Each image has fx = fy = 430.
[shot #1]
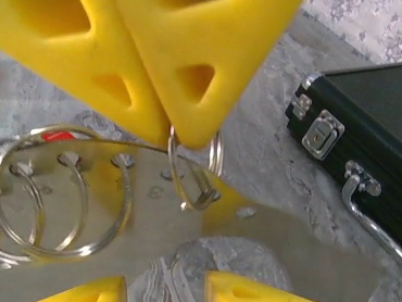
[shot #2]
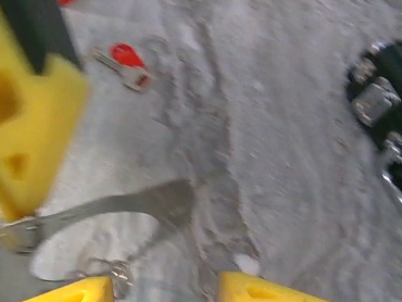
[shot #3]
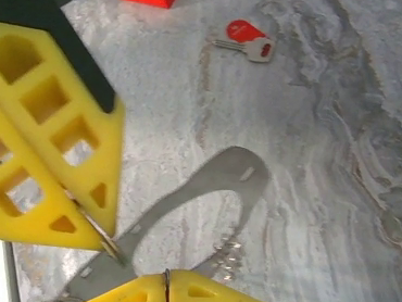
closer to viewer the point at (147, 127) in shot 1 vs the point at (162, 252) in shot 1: The point at (147, 127) in shot 1.
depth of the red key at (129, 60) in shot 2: 36.6 centimeters.
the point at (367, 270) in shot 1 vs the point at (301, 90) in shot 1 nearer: The point at (367, 270) in shot 1.
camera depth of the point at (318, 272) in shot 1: 31.7 centimeters.
